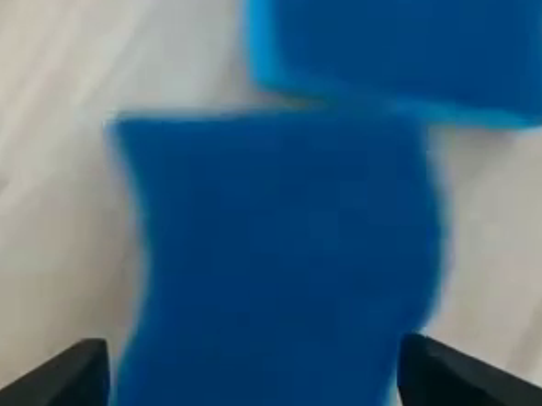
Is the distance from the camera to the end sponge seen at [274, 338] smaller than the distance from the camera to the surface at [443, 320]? yes
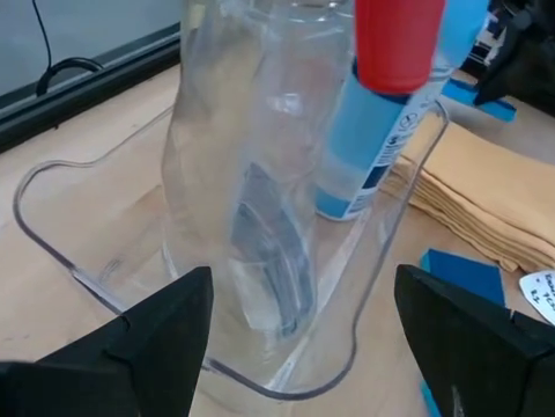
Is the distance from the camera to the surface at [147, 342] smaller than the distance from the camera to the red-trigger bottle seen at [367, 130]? yes
